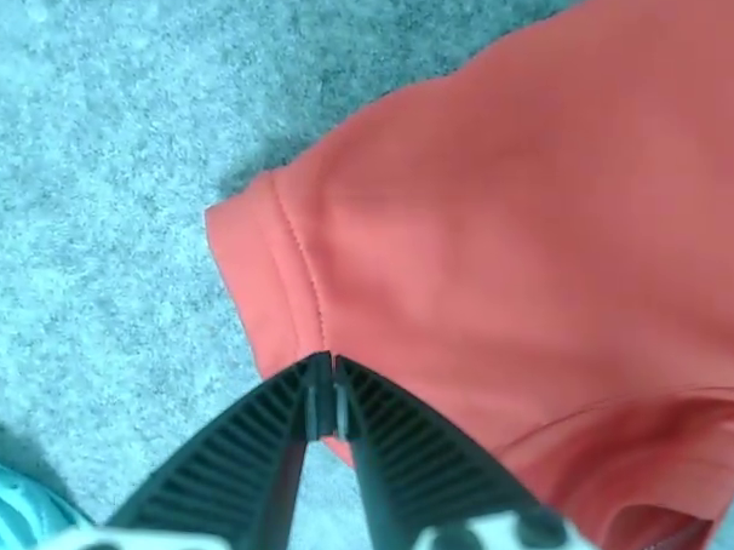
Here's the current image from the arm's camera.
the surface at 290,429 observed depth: 10 centimeters
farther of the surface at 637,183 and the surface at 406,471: the surface at 637,183
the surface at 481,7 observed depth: 16 centimeters
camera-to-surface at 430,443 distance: 10 centimeters
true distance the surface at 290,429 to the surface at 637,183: 12 centimeters
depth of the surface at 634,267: 17 centimeters
